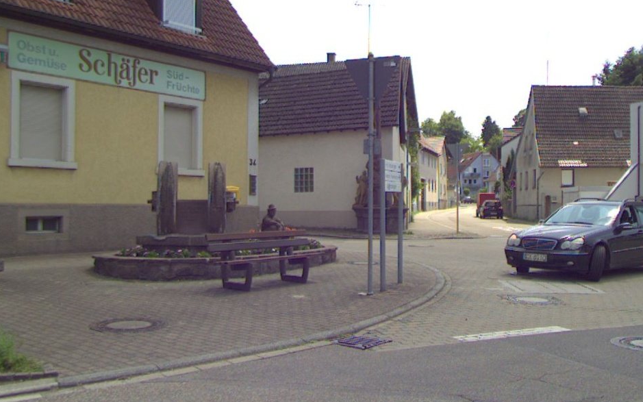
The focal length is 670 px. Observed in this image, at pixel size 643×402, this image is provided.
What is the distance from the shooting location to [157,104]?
16296mm

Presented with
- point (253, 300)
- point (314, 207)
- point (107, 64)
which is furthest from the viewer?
point (314, 207)

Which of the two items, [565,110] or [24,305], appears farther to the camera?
[565,110]

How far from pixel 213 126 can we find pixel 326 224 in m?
10.1

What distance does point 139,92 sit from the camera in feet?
52.3

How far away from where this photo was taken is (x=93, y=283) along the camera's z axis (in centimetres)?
982

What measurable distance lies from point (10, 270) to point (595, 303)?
8.79 meters

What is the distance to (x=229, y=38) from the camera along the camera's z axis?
18050 mm

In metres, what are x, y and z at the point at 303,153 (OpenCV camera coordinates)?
(-0.72, -1.89, 28.14)

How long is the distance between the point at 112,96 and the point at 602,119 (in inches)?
1569

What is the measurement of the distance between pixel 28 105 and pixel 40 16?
1.77 m

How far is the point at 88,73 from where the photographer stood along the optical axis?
14908mm

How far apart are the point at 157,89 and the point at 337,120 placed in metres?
11.7

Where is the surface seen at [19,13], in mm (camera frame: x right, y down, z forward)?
(-6012, -3607, 13719)

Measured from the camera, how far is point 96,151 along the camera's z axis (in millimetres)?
15133

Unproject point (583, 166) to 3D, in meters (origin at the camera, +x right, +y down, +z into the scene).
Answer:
(17.75, -2.22, 44.88)

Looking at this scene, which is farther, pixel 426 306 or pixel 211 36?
pixel 211 36

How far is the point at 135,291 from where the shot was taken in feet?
29.8

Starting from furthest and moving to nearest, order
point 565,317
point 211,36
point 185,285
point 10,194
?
1. point 211,36
2. point 10,194
3. point 185,285
4. point 565,317

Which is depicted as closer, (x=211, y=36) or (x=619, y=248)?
(x=619, y=248)

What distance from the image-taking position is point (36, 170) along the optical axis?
46.3ft

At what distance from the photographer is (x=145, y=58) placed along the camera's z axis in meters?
16.0

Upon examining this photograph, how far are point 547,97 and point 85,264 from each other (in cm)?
4235
